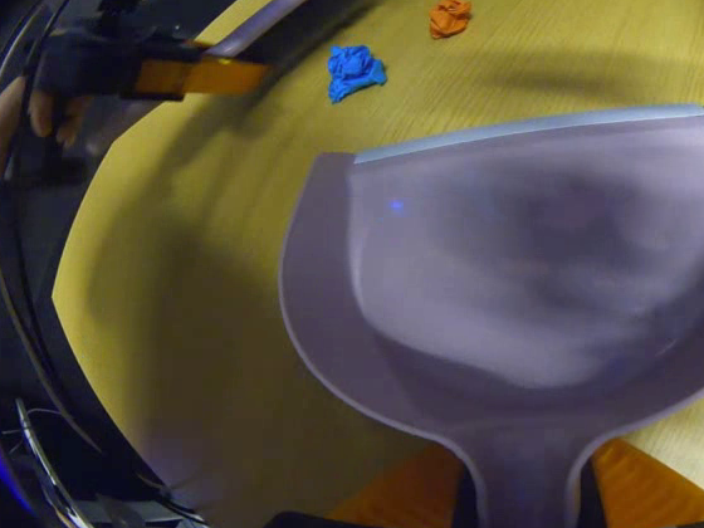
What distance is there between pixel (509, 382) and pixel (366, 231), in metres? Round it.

0.10 m

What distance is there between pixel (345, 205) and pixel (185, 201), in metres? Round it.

0.20 m

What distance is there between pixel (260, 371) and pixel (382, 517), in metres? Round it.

0.15 m

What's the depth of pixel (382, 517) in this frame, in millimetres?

88 mm

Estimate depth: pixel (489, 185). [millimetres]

164 mm

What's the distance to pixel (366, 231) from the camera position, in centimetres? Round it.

20 cm

